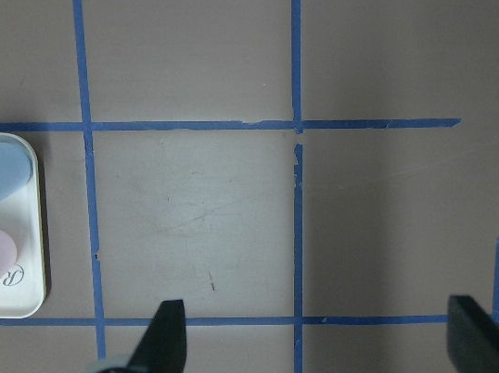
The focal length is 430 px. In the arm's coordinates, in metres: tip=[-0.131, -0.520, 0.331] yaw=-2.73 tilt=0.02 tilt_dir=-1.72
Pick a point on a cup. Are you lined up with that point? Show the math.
Cup: at (5, 160)
Going straight down, the gripper lands at: (290, 173)
Offset right in the image: about -0.299 m
Offset up in the image: about 0.028 m
Image right, in the arm's axes = (cos(yaw), sin(yaw)) = (cos(-2.73), sin(-2.73)) = (-0.916, -0.400)
Image up, in the arm's axes = (-sin(yaw), cos(yaw)) = (0.400, -0.916)
Move = offset right * image right + offset up * image up = -0.299 * (-0.916, -0.400) + 0.028 * (0.400, -0.916) = (0.285, 0.094) m
Target = tip + move = (-0.131, -0.520) + (0.285, 0.094) = (0.154, -0.426) m
Distance to move = sqrt(0.285^2 + 0.094^2) = 0.300 m
Lined up (within 0.02 m)? 0.300 >= 0.02, so no
